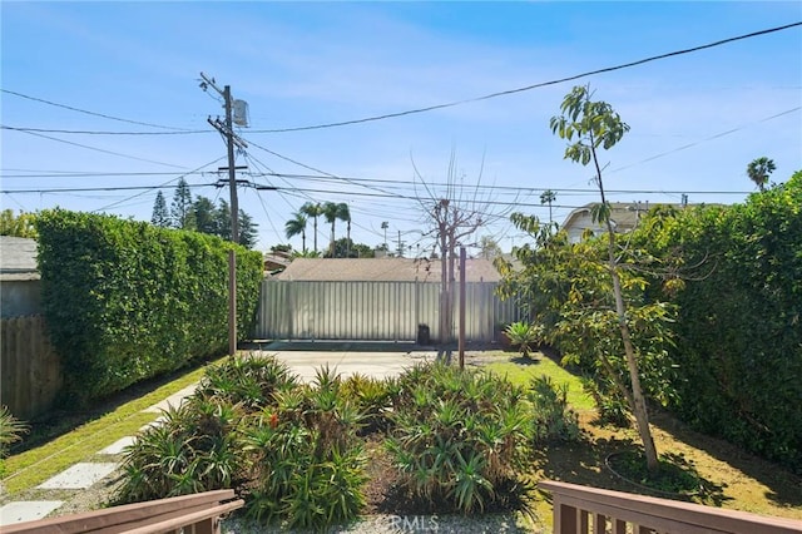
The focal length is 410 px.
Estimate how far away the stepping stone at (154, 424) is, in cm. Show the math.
Edge pixels: (139, 432), (165, 416)
Physical span ≈ 40.6 cm
Span in the image = √((165 - 139)² + (432 - 416)²) = 31 px
Depth = focal length · physical span / span in the image = 410 · 40.6 / 31 = 537.0 cm
